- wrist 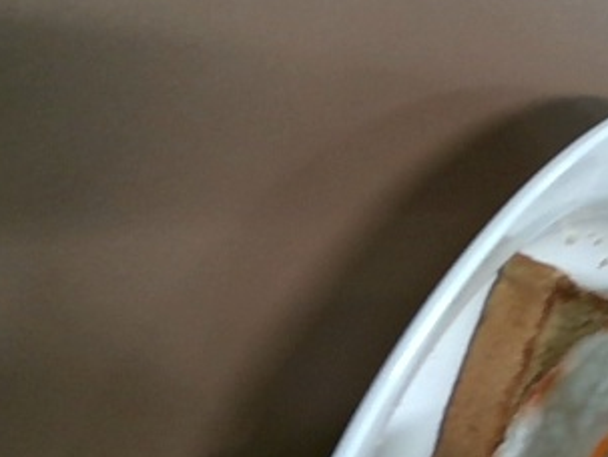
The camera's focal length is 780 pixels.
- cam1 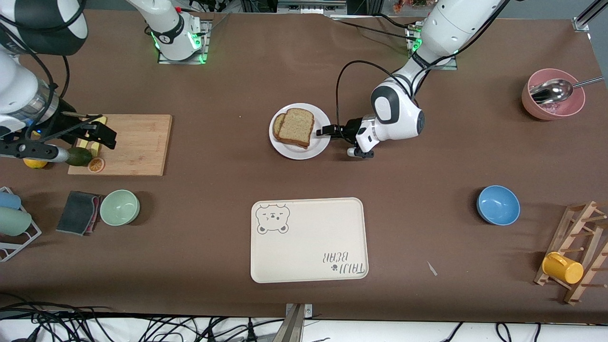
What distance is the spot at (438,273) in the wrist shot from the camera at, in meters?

0.182

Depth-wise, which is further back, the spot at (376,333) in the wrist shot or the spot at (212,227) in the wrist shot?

spot at (376,333) in the wrist shot

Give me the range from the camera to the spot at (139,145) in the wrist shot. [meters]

0.123

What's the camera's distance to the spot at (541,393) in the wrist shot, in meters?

0.183

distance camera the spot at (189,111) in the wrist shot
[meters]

0.127

